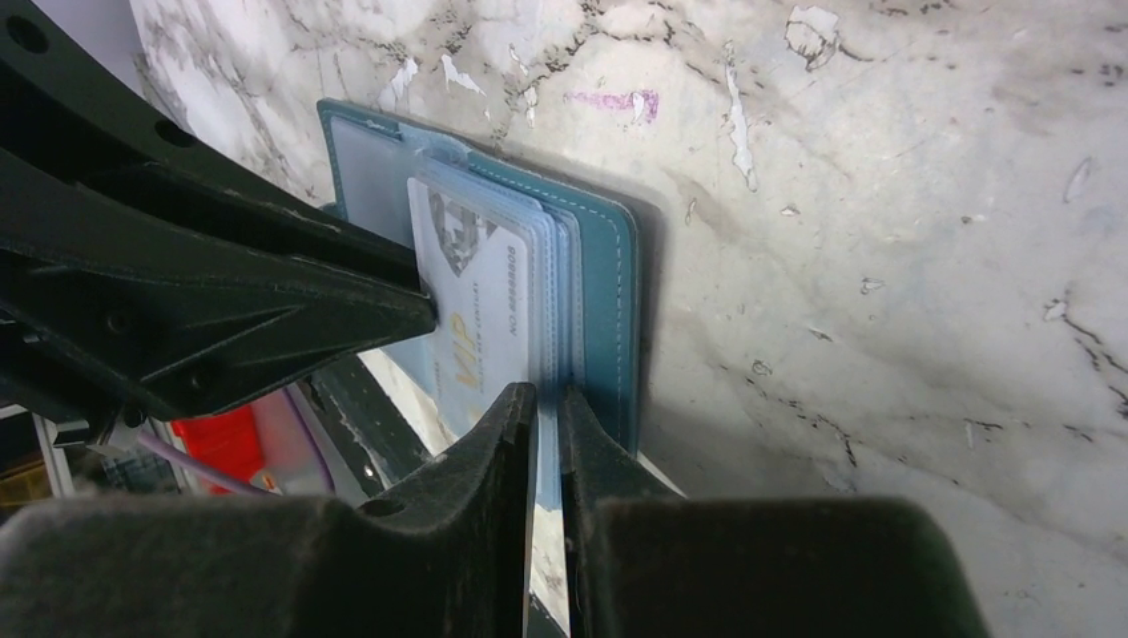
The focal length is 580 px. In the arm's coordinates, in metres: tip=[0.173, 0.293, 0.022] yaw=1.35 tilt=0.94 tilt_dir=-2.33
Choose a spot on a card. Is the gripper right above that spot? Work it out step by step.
Card: at (471, 253)
Going straight down, the gripper lands at: (576, 381)
Error right in the image ≈ -0.027 m
Error up in the image ≈ 0.032 m
Image right, in the arm's axes = (cos(yaw), sin(yaw)) = (cos(1.35), sin(1.35)) = (0.219, 0.976)
Image up, in the arm's axes = (-sin(yaw), cos(yaw)) = (-0.976, 0.219)
Move = error right · image right + error up · image up = -0.027 · (0.219, 0.976) + 0.032 · (-0.976, 0.219) = (-0.037, -0.019) m
Target = tip + move = (0.173, 0.293) + (-0.037, -0.019) = (0.136, 0.274) m
Length of the move = √((-0.037)² + (-0.019)²) = 0.042 m
Lined up (within 0.02 m)? 0.042 ≥ 0.02, so no
